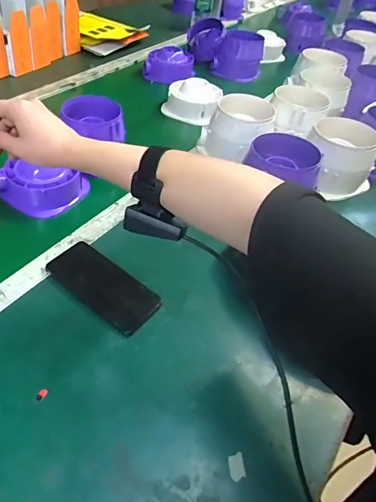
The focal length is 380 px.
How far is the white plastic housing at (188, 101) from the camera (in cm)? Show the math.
Edges: (168, 88), (216, 107)
Real size parallel to the image plane ≈ 12.4 cm
Size in pixels = sqrt((216 - 168)^2 + (107 - 88)^2) = 52 px
Depth = focal length * real size / size in pixels = 380 * 12.4 / 52 = 90.6 cm
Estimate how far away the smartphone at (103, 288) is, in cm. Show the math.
Edges: (61, 254), (147, 321)
Real size parallel to the image plane ≈ 15.0 cm
Size in pixels = sqrt((147 - 61)^2 + (321 - 254)^2) = 109 px
Depth = focal length * real size / size in pixels = 380 * 15.0 / 109 = 52.3 cm
